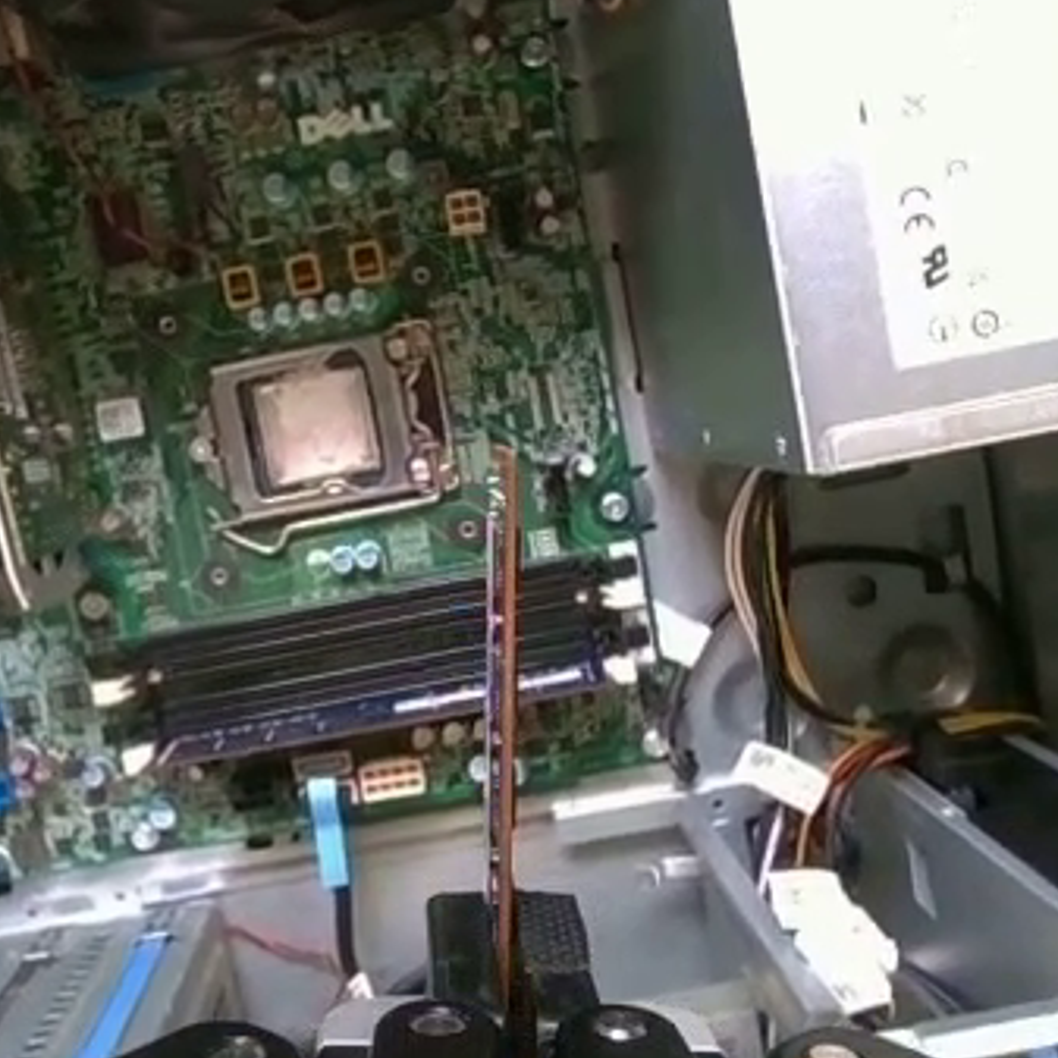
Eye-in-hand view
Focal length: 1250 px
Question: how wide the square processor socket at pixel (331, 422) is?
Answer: 5 cm

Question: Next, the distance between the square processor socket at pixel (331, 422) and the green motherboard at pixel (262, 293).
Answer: 4 cm

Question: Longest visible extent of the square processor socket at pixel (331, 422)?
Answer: 7 cm

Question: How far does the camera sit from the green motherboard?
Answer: 36 cm

